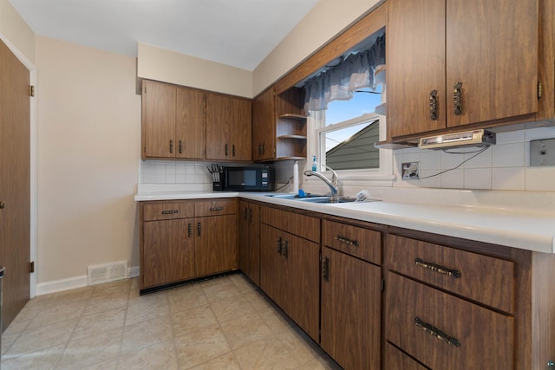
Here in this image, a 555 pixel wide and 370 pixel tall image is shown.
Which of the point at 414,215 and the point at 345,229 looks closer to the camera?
the point at 414,215

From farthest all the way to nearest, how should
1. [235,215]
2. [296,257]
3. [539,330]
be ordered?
[235,215]
[296,257]
[539,330]

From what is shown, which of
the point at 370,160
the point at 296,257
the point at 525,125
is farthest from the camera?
the point at 370,160

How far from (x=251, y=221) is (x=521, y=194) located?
1.79m

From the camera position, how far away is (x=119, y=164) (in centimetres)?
248

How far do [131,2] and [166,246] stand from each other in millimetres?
2008

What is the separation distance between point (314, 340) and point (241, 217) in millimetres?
1343

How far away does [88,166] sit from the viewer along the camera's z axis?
2350 mm

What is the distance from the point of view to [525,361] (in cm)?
61

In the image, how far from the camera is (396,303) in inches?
36.1

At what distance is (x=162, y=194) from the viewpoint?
2.27 m

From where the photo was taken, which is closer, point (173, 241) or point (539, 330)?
point (539, 330)

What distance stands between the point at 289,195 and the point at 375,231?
3.94ft

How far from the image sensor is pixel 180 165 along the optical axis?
2760 mm

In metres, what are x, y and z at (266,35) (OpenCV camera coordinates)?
(-0.10, -1.41, 2.19)

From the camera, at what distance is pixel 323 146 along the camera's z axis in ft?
7.77

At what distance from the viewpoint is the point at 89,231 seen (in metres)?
2.36

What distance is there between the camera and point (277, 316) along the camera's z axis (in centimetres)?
178

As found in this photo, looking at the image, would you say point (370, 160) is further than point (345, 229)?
Yes

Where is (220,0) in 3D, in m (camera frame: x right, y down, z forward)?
(-0.43, -1.40, 1.75)

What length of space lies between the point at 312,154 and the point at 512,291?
6.23 feet

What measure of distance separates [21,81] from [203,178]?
1716 mm

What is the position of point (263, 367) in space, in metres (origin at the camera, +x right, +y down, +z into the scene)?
(-0.08, 1.03, 1.30)
